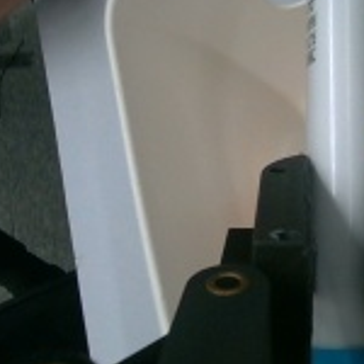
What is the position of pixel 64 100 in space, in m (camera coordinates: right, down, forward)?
(-0.073, -0.053, 0.361)

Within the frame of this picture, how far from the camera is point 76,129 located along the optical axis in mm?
349

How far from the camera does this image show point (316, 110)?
4.15 inches

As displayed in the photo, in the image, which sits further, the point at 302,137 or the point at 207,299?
the point at 302,137

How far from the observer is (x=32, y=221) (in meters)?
1.22

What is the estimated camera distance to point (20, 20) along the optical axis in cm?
144.6

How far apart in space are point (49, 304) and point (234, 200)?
314 mm

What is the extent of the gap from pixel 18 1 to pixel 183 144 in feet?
0.77

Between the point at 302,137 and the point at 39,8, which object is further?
the point at 39,8

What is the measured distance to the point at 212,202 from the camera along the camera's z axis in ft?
0.62

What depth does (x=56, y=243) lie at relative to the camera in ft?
3.85

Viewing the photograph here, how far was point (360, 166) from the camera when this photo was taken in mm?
97

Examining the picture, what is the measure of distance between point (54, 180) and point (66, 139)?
90.4 cm

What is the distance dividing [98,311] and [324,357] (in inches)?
8.98

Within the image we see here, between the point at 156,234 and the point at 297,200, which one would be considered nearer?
the point at 297,200

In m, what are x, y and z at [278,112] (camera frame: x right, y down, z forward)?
(0.049, -0.035, 0.262)

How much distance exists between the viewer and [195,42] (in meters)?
0.20
